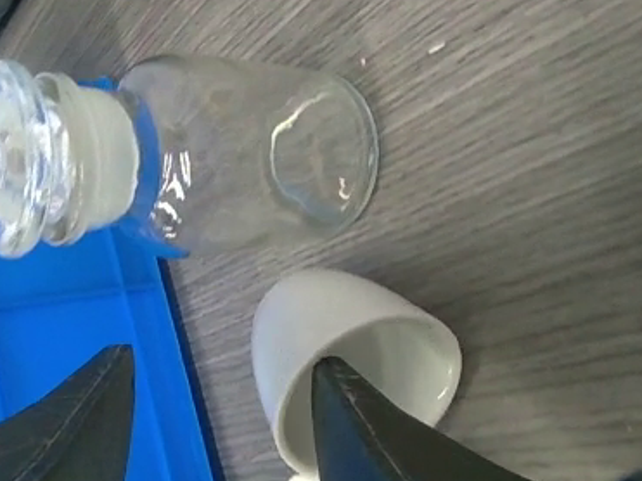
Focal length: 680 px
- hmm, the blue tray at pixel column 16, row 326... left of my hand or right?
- left
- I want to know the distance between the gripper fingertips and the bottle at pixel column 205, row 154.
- 47mm
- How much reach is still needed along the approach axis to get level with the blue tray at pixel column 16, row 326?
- 46mm
